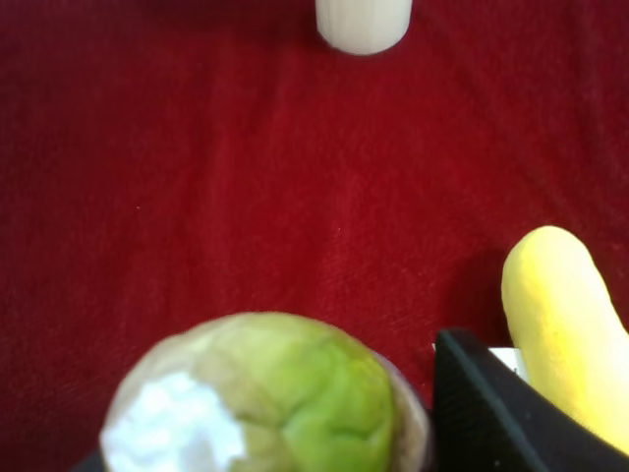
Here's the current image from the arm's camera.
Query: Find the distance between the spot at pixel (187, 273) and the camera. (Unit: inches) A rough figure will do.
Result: Estimated at 10in.
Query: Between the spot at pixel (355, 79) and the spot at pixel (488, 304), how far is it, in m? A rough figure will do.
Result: Estimated: 0.13m.
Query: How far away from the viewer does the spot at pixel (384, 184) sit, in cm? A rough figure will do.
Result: Close to 28cm.
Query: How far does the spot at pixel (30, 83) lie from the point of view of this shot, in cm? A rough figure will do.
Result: Approximately 30cm.
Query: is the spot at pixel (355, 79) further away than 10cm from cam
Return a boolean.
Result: true
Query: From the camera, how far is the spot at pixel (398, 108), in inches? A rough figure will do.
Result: That's 12in.
